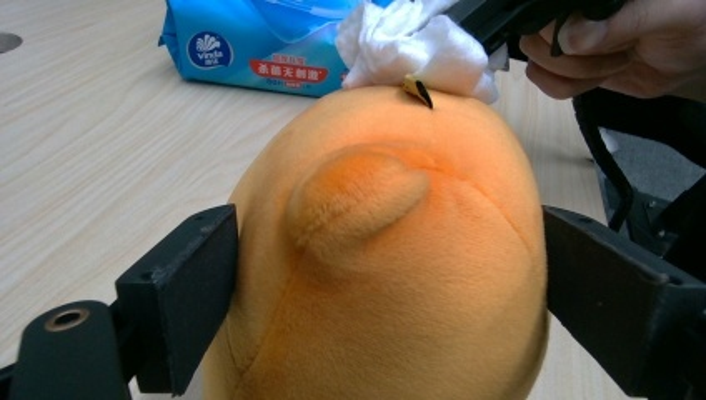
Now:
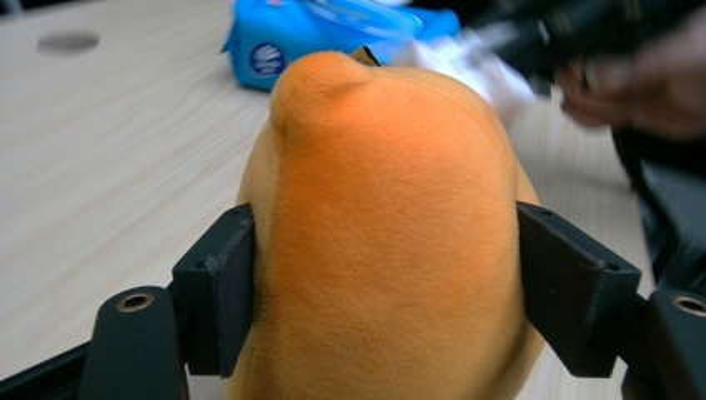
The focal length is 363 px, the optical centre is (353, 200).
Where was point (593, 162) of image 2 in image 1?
[553, 133]
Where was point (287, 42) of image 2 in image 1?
[227, 30]
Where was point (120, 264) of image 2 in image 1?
[55, 287]
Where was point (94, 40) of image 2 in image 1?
[15, 43]
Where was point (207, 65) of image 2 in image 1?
[146, 61]
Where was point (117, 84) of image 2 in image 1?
[44, 87]
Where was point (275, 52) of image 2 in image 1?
[215, 42]
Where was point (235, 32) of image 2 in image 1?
[169, 23]
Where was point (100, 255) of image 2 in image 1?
[31, 281]
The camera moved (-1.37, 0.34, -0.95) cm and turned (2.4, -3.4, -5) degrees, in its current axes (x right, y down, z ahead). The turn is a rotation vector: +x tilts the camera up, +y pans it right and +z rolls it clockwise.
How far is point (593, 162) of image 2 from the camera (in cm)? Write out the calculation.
Same point in image 1: (553, 133)
Lens distortion: small
Without the rotation = (553, 133) rotated by (-2.4, 3.4, 5) degrees = (585, 166)
Shift in x = 585 - 593 = -8 px, too small to triangulate
Depth by eye ~ 30.8 cm
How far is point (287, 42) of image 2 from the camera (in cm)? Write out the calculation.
Same point in image 1: (227, 30)
Lens distortion: small
Without the rotation = (227, 30) rotated by (-2.4, 3.4, 5) degrees = (267, 42)
Shift in x = 267 - 287 = -20 px
Pixels from centre = 267 - 353 = -86 px
Depth = (focal length * move right - pixels from centre * move ahead) / shift = (363 * (-1.37) - (-86) * (-0.95)) / (-20) = (-497.31 - 81.7) / (-20) = -579.01 / (-20) = 29.0 cm
